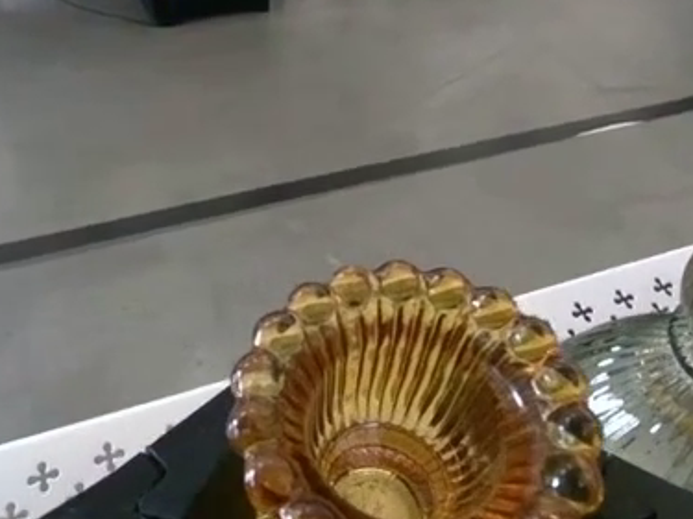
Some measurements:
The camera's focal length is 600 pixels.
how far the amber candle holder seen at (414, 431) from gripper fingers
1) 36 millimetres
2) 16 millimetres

2

